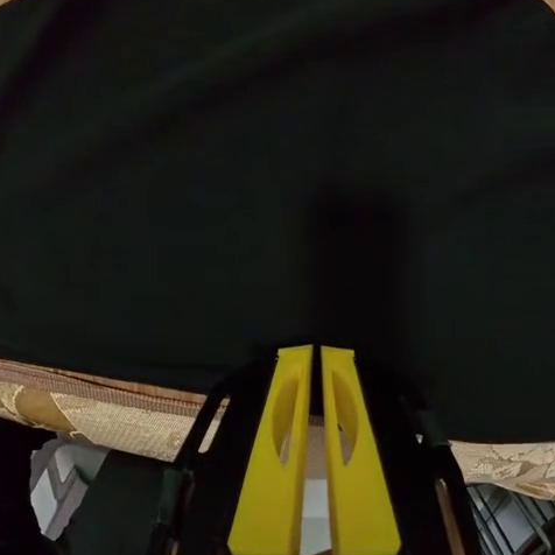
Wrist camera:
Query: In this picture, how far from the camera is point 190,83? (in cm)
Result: 16.3 centimeters.
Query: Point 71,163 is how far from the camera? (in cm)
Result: 17.4 centimeters.
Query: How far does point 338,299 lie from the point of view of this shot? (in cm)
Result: 18.6 centimeters.
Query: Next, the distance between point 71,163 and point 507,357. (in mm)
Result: 309 millimeters.
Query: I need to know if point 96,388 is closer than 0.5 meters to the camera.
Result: Yes.
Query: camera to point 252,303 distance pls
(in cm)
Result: 18.9 centimeters.
